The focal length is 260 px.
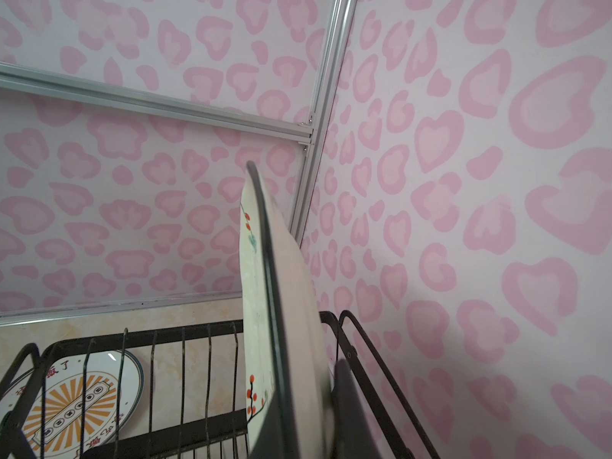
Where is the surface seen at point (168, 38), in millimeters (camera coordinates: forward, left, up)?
(440, 232, 301)

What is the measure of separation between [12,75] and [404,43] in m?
0.57

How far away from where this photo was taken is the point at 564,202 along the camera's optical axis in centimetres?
22.3

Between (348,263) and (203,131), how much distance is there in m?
0.38

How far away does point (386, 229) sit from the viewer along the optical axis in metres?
0.41

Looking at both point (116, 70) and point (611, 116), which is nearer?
point (611, 116)

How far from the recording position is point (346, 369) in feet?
0.29

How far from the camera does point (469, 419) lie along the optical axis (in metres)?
0.29

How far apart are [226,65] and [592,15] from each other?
49.1cm

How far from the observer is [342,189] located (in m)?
0.53

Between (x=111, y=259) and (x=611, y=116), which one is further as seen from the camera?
(x=111, y=259)

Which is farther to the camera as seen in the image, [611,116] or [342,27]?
[342,27]

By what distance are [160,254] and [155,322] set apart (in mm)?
146

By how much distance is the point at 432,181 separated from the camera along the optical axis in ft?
1.12

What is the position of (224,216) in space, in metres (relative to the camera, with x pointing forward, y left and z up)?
(0.624, 0.196, 0.029)

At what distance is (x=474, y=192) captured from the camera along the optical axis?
293mm

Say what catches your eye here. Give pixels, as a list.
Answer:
- cream sprigged plate (293, 303)

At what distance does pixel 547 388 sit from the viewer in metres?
0.23
